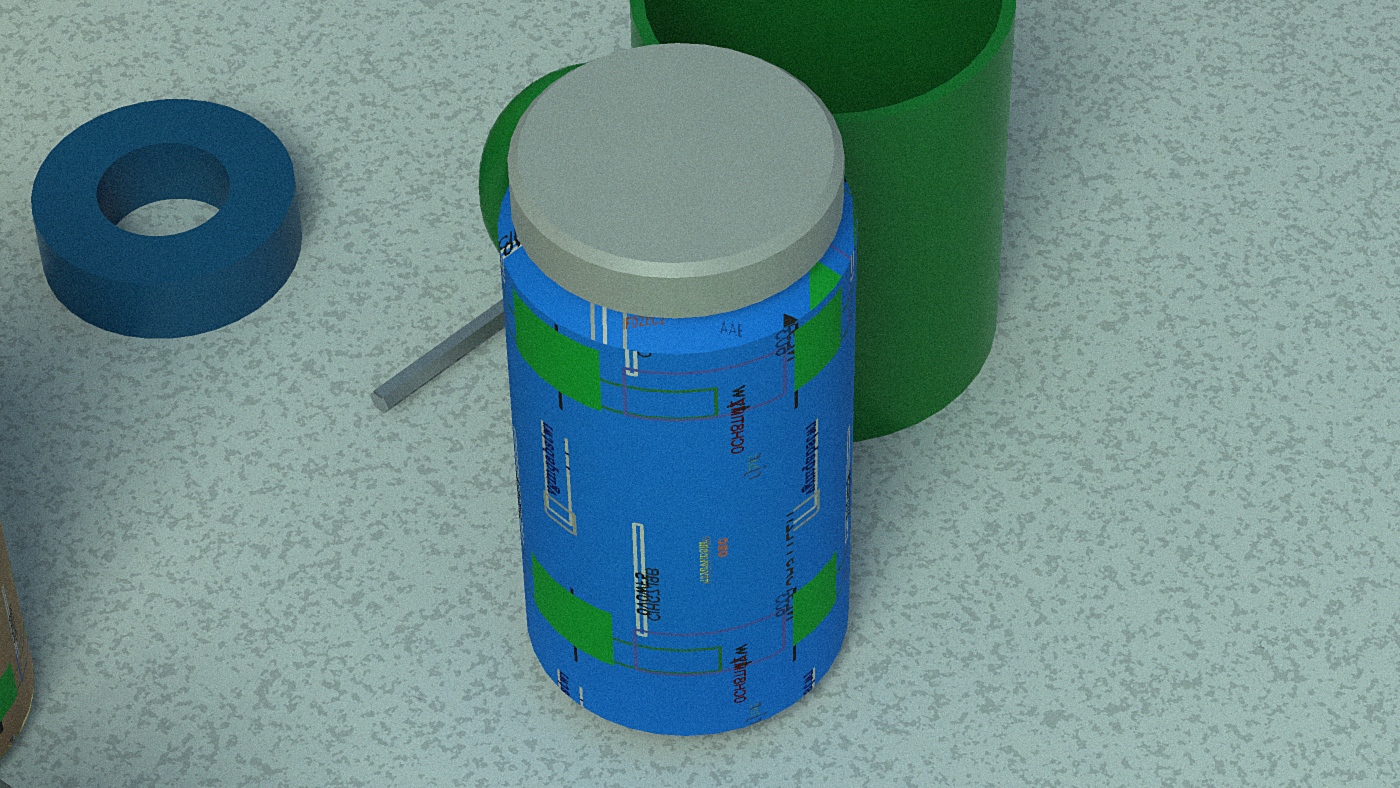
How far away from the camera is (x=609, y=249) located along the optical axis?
0.732m

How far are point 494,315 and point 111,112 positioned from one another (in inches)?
4.40

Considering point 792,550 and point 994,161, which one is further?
point 994,161

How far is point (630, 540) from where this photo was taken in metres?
0.784

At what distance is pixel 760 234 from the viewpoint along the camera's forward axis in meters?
0.734

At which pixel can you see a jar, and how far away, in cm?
(681, 384), 74.7 cm

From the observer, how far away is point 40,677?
2.787 ft

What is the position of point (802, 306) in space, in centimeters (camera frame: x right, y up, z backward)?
(2.0, 1.7, -74.7)

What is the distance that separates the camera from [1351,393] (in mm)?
901

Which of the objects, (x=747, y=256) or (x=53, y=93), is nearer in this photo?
(x=747, y=256)

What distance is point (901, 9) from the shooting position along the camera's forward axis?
89.6 centimetres

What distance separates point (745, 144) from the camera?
751mm

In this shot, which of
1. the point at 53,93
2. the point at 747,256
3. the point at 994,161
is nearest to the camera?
the point at 747,256

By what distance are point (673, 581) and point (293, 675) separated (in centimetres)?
10.5

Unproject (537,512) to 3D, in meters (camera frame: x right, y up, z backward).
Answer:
(-0.034, -0.025, -0.800)

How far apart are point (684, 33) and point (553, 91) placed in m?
0.132

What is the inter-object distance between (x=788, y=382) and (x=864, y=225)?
0.093 metres

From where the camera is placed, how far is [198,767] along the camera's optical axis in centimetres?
83.2
